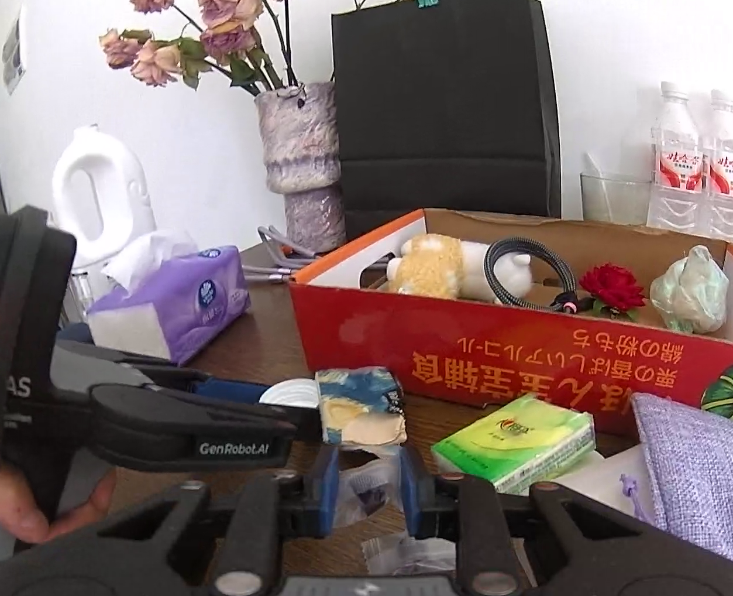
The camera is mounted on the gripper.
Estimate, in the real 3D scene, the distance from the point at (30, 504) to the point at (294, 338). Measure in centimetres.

Close to 27.0 cm.

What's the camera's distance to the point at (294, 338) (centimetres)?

I'd say 37.1 cm.

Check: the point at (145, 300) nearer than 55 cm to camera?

yes

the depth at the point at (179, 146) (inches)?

It's 32.9 in away.

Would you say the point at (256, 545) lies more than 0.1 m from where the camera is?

no

